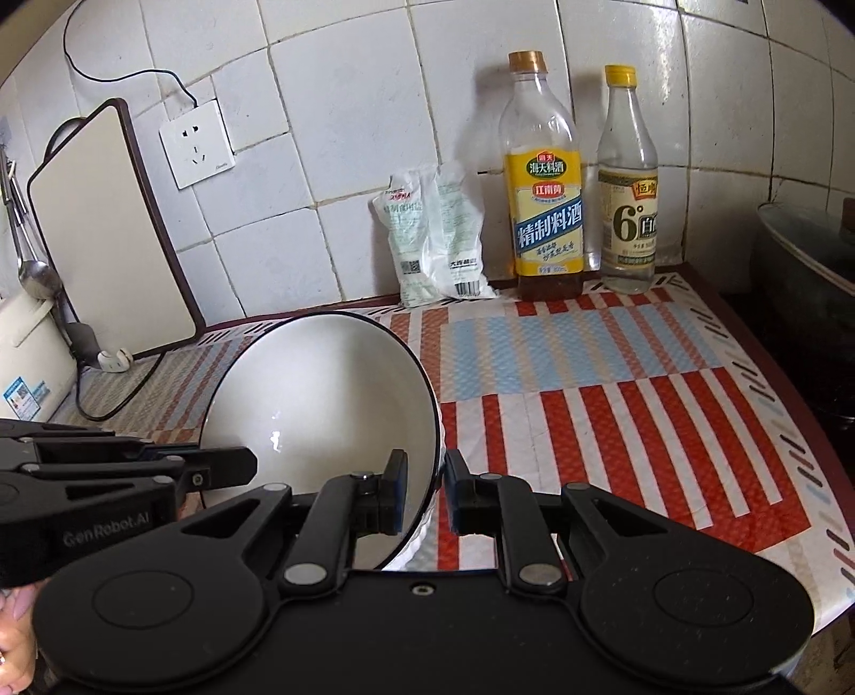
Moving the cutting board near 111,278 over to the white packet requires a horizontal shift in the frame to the right.
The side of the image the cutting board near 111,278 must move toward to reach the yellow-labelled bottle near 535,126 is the right.
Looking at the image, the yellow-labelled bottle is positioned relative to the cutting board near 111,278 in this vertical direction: up.
